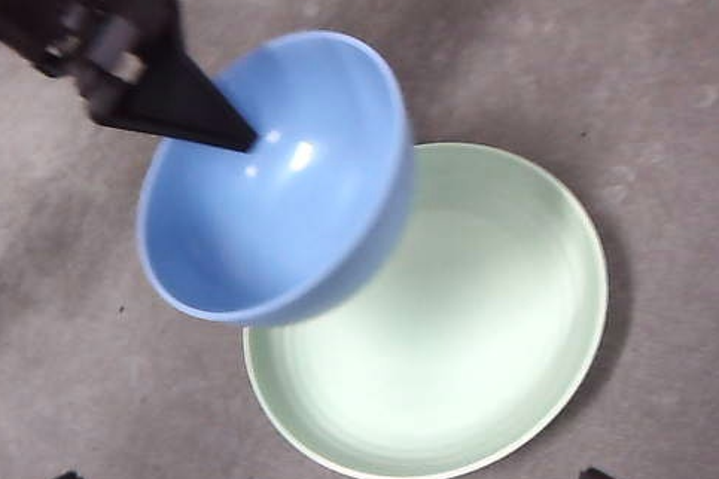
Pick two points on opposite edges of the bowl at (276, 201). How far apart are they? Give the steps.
True span ≈ 13.6 cm
Opposite edges: (182, 312), (386, 63)
Span in the image = √((386 - 182)² + (312 - 63)²) = 322 px
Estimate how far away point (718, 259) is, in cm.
33.7
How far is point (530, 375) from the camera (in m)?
0.344
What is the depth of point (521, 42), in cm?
43.1
